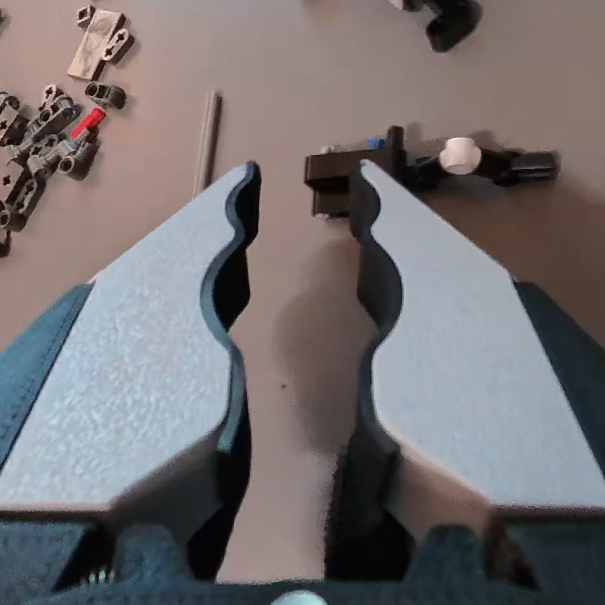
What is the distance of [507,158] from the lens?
0.515ft

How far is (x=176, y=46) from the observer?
0.221m

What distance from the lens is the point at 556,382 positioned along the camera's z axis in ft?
0.258

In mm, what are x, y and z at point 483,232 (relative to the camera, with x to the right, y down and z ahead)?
(52, -21, 164)

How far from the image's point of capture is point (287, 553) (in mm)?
173

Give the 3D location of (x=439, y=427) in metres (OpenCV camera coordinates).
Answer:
(0.017, 0.015, 0.073)

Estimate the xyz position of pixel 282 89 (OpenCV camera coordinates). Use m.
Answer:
(-0.007, -0.077, 0.198)

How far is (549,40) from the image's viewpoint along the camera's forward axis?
0.535ft

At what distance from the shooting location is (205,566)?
0.181 meters

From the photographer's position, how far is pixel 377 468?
0.075 metres

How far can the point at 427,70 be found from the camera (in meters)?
0.177

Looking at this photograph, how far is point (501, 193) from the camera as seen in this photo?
0.535ft
